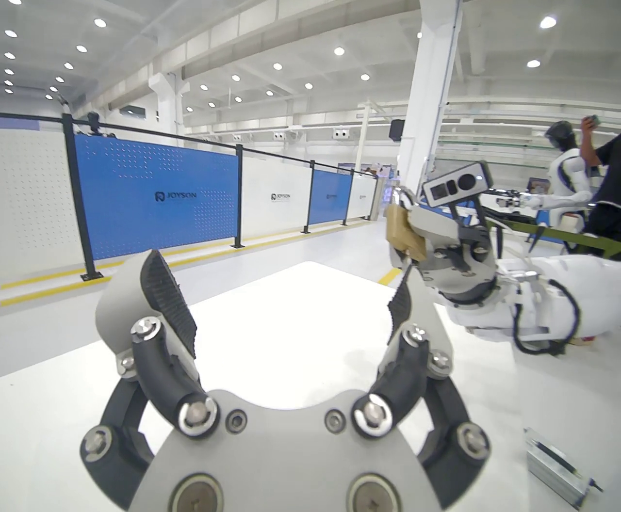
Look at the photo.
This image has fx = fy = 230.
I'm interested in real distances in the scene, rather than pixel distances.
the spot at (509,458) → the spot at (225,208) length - 2.7 m
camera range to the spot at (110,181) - 1.7 m
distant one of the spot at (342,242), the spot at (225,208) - the spot at (342,242)
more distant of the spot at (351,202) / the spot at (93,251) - the spot at (351,202)
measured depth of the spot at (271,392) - 0.3 m
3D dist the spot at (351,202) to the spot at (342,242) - 1.7 m
